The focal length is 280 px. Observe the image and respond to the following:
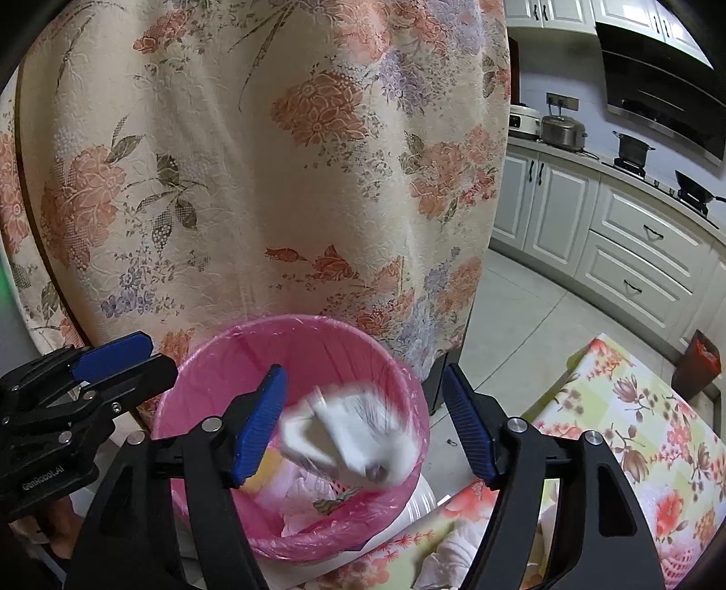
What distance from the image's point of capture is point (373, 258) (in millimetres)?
288

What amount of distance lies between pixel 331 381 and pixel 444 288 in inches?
9.86

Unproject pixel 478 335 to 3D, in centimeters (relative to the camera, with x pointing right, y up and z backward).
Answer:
(50.9, -15.8, -117.0)

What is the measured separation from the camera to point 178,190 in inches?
7.47

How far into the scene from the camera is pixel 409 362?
17.04 inches

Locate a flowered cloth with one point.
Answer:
[635, 431]

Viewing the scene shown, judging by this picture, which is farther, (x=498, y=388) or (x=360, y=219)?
(x=498, y=388)

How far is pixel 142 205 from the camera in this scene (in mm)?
169

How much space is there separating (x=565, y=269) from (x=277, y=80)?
1.69 meters

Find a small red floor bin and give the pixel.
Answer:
(699, 363)

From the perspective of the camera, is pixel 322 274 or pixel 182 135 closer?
pixel 182 135

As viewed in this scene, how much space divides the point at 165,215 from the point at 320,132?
154mm

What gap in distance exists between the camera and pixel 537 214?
1350mm

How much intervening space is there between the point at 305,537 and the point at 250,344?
0.723 feet

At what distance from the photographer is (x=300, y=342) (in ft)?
1.01

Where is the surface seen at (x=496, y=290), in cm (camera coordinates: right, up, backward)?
(71.8, 5.2, -141.3)

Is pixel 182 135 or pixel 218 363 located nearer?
pixel 182 135

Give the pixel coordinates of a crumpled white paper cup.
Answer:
(350, 436)

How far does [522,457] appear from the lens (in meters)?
0.06

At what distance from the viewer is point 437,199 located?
0.35 meters
